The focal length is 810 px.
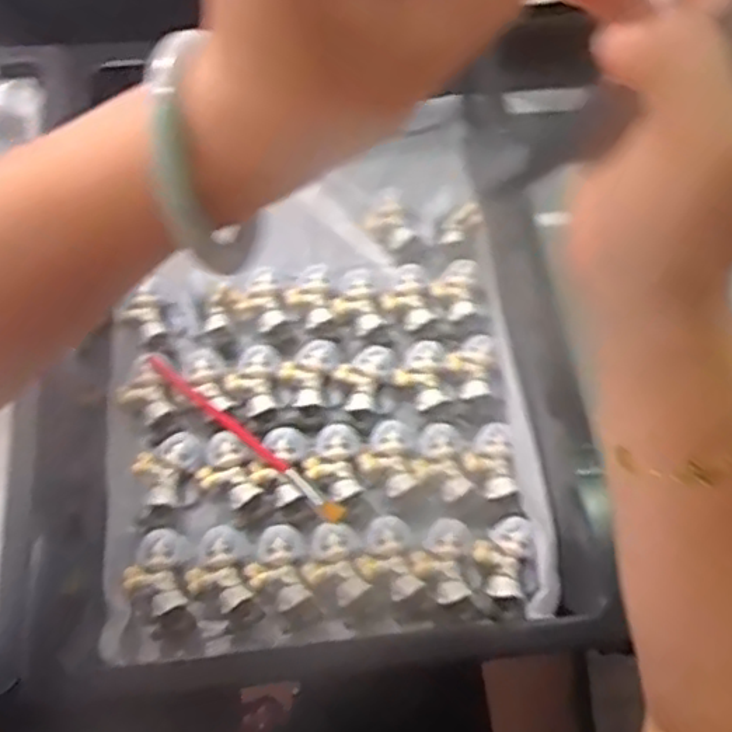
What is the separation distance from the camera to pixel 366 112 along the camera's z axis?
7.45 inches

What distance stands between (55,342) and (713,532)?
0.231m

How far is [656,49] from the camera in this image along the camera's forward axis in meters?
0.192

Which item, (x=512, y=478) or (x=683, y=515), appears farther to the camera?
(x=512, y=478)

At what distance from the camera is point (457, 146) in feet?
2.152

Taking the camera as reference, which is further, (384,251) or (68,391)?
(384,251)

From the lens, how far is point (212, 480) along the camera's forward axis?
20.21 inches

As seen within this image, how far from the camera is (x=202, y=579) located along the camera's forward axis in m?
0.484

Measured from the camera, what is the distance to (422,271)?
59.8 cm

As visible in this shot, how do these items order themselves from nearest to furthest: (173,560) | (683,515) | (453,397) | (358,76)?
(358,76)
(683,515)
(173,560)
(453,397)

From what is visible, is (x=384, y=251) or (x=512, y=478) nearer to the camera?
(x=512, y=478)

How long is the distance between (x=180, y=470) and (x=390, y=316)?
0.186 metres

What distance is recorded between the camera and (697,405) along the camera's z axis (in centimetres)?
23.2

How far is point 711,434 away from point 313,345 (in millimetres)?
350

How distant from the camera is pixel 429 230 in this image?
2.005 feet

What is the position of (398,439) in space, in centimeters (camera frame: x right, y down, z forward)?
(2.1, 4.8, 52.6)

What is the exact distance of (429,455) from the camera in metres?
0.525

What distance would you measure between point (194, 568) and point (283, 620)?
63 mm

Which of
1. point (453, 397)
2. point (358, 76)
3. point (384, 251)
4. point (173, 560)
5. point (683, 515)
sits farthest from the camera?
point (384, 251)

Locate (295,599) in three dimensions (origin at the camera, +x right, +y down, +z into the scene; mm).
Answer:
(-42, 138, 479)

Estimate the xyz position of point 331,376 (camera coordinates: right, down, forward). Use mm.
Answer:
(-23, 7, 549)

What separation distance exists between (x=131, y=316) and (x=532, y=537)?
306mm

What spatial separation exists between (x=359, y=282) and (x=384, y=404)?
0.303ft
